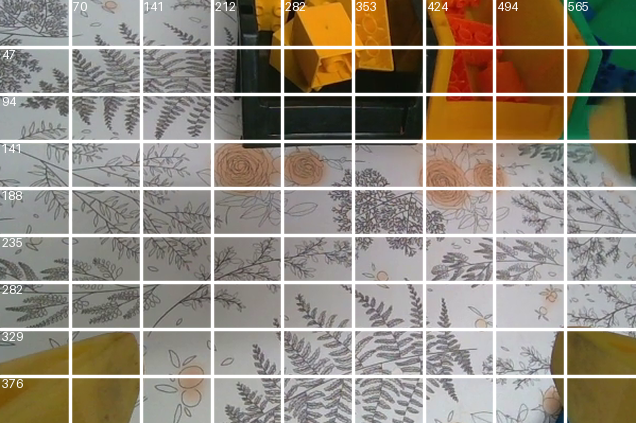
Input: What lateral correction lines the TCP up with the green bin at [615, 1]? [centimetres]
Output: Close to 25.7 centimeters right.
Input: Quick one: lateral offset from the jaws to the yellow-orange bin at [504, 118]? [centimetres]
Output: Roughly 11.7 centimeters right for the yellow-orange bin at [504, 118].
